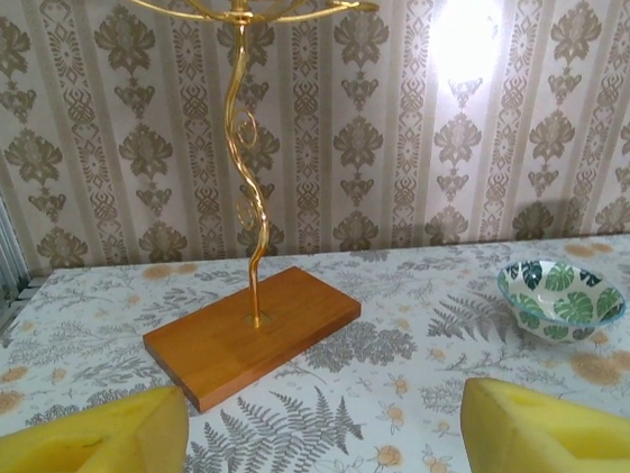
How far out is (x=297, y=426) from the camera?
0.375m

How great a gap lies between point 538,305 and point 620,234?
0.327 meters

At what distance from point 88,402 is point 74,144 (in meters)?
0.333

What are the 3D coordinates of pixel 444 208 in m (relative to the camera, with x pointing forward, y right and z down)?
(0.658, 0.194, -0.042)

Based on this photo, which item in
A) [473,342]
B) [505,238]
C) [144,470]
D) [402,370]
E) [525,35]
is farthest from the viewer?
[505,238]

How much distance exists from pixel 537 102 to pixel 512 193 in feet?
0.437

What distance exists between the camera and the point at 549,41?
56.7 centimetres

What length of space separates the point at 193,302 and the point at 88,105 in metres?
0.279

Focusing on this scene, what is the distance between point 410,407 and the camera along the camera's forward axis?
1.285 ft

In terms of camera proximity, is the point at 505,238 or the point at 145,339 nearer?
the point at 145,339

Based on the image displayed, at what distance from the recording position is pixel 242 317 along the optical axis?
0.485m

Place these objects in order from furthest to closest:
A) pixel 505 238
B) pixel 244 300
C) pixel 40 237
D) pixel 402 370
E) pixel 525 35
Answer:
pixel 505 238
pixel 40 237
pixel 525 35
pixel 244 300
pixel 402 370

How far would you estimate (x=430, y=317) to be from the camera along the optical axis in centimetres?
50.9

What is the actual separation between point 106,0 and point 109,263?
0.347 metres

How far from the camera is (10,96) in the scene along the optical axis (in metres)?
0.530

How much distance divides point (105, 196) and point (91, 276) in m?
0.113

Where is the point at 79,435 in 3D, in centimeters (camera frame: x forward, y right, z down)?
(7.1, -3.9, 3.3)

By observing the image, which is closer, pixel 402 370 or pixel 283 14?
pixel 283 14

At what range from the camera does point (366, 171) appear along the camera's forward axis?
621 mm

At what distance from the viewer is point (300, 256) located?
0.641 m

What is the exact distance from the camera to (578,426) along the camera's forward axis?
7.0cm

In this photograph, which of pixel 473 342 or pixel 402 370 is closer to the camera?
pixel 402 370

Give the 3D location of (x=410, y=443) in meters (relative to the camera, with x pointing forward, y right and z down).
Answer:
(0.358, 0.079, 0.171)
